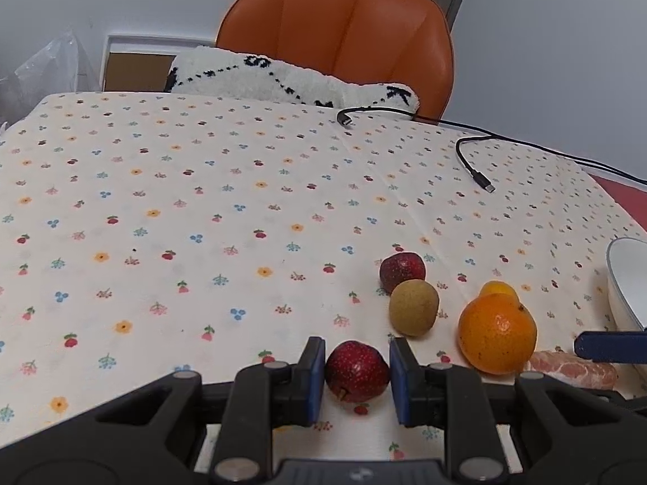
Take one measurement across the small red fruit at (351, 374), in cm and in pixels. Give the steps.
Actual span ≈ 2.2 cm
Edges: (330, 389), (380, 355)
Span in the image = sqrt((380 - 330)^2 + (389 - 355)^2) = 60 px
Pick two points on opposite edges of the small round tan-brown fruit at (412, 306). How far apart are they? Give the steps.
Actual span ≈ 2.4 cm
Edges: (389, 302), (437, 312)
Span in the image = sqrt((437 - 389)^2 + (312 - 302)^2) = 49 px
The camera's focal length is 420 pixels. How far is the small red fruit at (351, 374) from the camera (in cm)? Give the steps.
Distance = focal length * actual span / span in the image = 420 * 2.2 / 60 = 15.4 cm
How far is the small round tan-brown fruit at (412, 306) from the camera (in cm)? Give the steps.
Distance = focal length * actual span / span in the image = 420 * 2.4 / 49 = 20.6 cm
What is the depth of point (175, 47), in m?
1.310
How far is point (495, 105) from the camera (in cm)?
140.7
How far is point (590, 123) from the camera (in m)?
1.042
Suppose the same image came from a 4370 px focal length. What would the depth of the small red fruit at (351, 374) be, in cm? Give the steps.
Distance = focal length * actual span / span in the image = 4370 * 2.2 / 60 = 160.2 cm
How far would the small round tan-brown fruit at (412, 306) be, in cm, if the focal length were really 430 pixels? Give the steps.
Distance = focal length * actual span / span in the image = 430 * 2.4 / 49 = 21.1 cm
